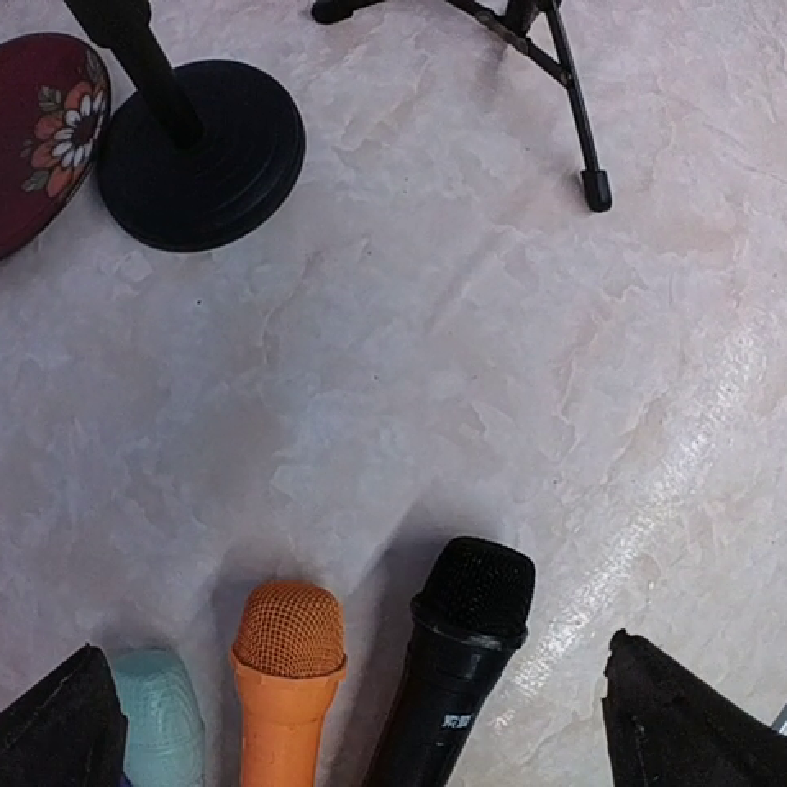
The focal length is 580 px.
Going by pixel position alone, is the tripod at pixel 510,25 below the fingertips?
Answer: No.
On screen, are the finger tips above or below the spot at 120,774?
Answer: In the photo, the finger tips are above the spot at 120,774.
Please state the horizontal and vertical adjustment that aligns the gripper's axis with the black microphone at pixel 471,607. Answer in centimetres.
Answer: To center the black microphone at pixel 471,607 on the tool axis, the gripper moves 4.4 centimetres to the right and 7.7 centimetres down.
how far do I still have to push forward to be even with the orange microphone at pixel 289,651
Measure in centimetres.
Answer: I'd say 8.3 centimetres.
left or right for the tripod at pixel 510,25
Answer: Pretty sure it's right.
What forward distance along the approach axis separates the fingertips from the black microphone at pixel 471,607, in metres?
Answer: The black microphone at pixel 471,607: 0.089 metres.
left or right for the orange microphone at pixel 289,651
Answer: Left.
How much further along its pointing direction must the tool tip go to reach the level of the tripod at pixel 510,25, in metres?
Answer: Approx. 0.246 metres.
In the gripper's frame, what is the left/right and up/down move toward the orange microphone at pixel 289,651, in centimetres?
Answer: Shift 2.6 centimetres to the left and 9.5 centimetres down.
